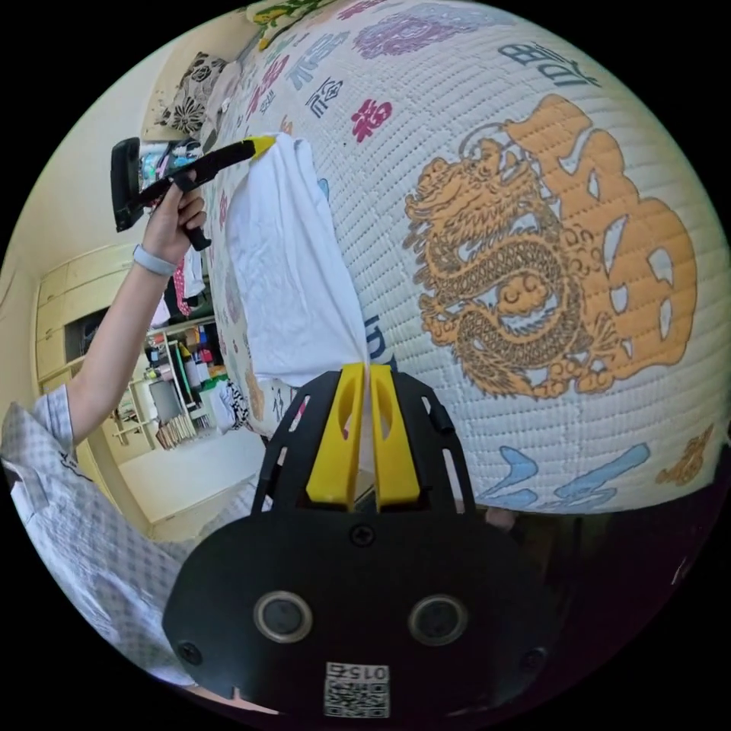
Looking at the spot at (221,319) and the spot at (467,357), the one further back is the spot at (221,319).
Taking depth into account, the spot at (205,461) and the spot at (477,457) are 3.111 m apart.
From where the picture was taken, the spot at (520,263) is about 0.086 m away.
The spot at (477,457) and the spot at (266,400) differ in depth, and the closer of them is the spot at (477,457).
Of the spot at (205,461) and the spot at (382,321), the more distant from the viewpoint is the spot at (205,461).
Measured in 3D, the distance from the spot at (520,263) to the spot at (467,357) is 0.063 m.
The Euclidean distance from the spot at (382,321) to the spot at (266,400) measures 0.412 m.
